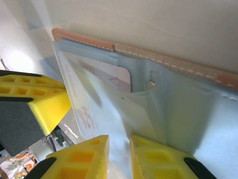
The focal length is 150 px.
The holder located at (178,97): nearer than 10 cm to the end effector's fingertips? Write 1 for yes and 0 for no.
1
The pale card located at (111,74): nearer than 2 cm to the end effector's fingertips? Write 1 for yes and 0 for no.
0
